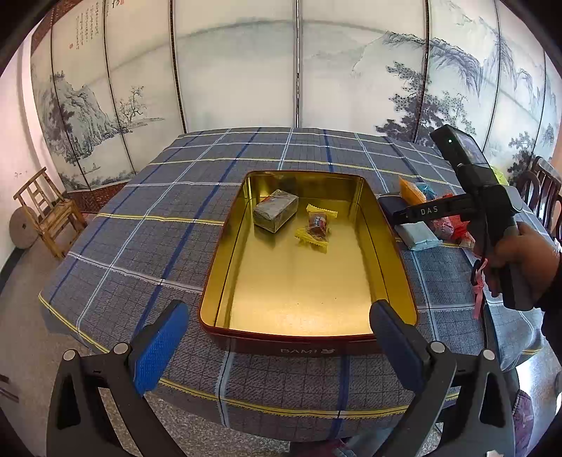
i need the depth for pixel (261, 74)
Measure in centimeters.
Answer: 63.6 cm
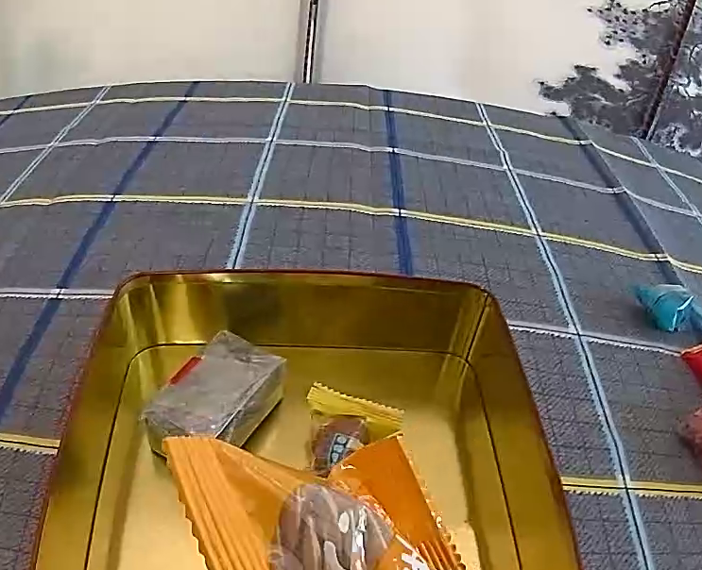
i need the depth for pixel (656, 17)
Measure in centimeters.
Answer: 68.5 cm
